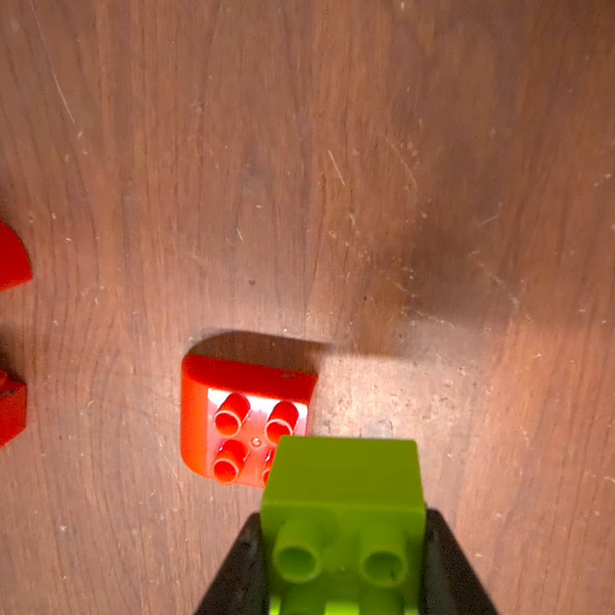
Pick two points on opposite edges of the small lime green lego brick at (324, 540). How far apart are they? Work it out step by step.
Actual span: about 3.1 cm
Opposite edges: (265, 538), (423, 545)
Apparent span = sqrt((423 - 265)^2 + (545 - 538)^2) = 158 px
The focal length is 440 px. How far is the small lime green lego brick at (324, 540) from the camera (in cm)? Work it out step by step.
Distance from the camera = focal length * actual span / apparent span = 440 * 3.1 / 158 = 8.6 cm
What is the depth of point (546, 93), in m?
0.126
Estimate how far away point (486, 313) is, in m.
0.144
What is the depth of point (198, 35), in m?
0.128
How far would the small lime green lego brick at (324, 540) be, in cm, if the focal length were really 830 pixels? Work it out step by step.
Distance from the camera = focal length * actual span / apparent span = 830 * 3.1 / 158 = 16.3 cm
